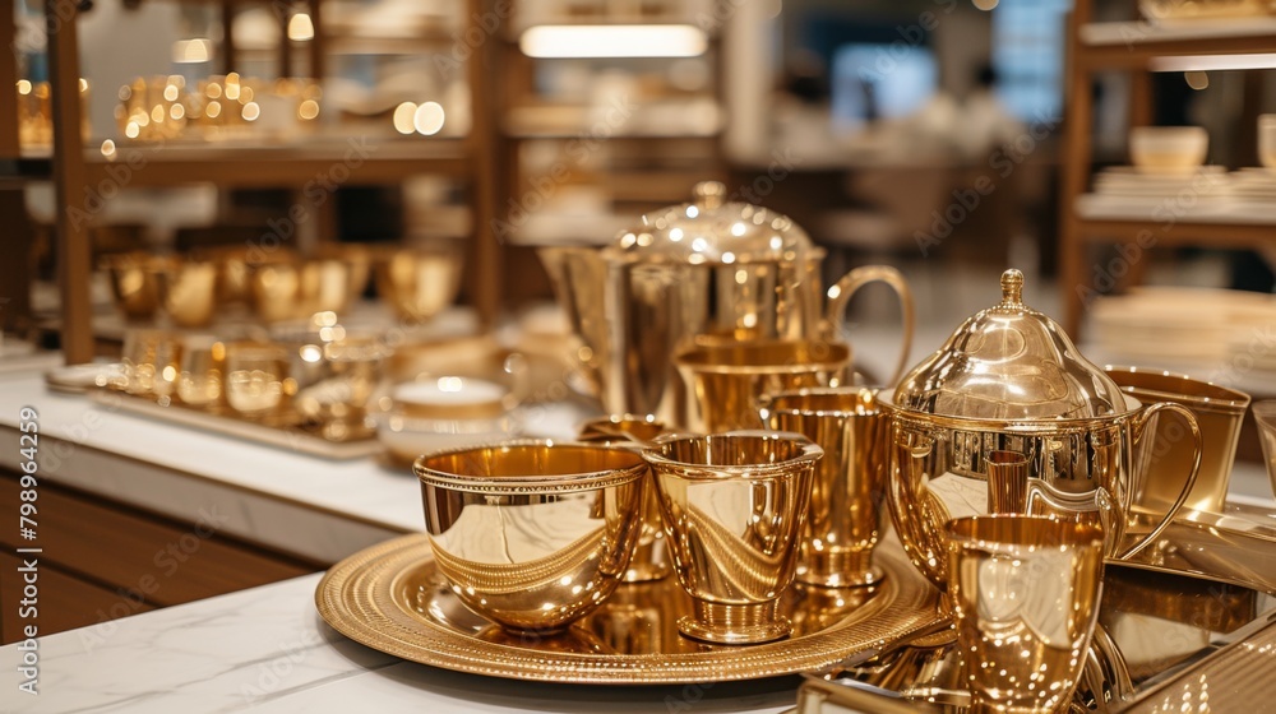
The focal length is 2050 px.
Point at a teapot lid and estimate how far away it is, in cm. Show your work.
Pixel: (1009, 369)
Endpoints: (912, 369), (1119, 389)
Apparent span = sqrt((1119 - 912)^2 + (389 - 369)^2) = 208 px
Actual span: about 10.3 cm
Distance from the camera = focal length * actual span / apparent span = 2050 * 10.3 / 208 = 101.5 cm
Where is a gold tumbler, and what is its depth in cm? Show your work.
Pixel: (735, 525)
Endpoints: (733, 434), (735, 643)
Apparent span = sqrt((735 - 733)^2 + (643 - 434)^2) = 209 px
Actual span: about 10.5 cm
Distance from the camera = focal length * actual span / apparent span = 2050 * 10.5 / 209 = 103.0 cm
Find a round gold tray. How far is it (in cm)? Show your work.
Pixel: (611, 631)
Endpoints: (320, 611), (923, 626)
Apparent span = sqrt((923 - 320)^2 + (626 - 611)^2) = 603 px
Actual span: about 31.0 cm
Distance from the camera = focal length * actual span / apparent span = 2050 * 31.0 / 603 = 105.4 cm
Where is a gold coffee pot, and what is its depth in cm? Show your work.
Pixel: (698, 295)
Endpoints: (571, 318), (895, 269)
Apparent span = sqrt((895 - 571)^2 + (318 - 269)^2) = 328 px
Actual span: about 22.7 cm
Distance from the camera = focal length * actual span / apparent span = 2050 * 22.7 / 328 = 141.9 cm
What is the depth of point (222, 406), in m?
1.764
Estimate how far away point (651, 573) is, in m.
1.155
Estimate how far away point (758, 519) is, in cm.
101.7
